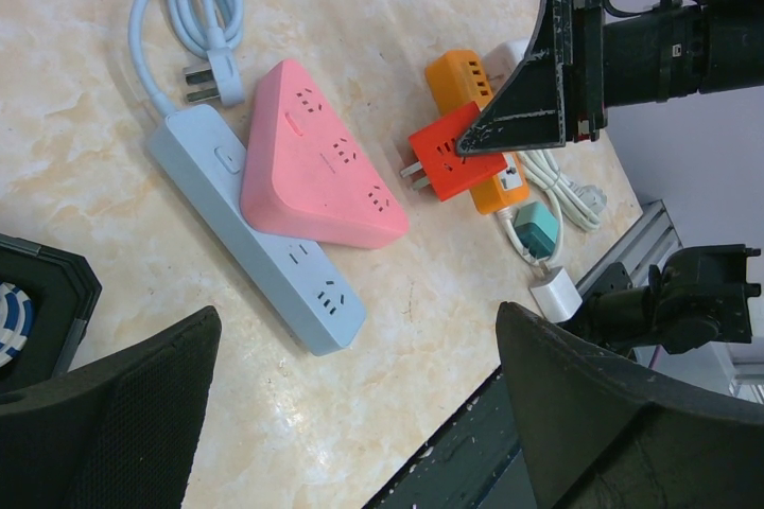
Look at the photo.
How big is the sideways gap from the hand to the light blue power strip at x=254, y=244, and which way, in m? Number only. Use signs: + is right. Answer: -0.063
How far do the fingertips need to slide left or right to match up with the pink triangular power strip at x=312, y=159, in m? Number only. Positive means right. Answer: -0.031
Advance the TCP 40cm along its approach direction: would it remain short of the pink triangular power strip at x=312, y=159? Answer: no
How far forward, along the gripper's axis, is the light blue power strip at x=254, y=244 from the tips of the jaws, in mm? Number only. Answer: 97
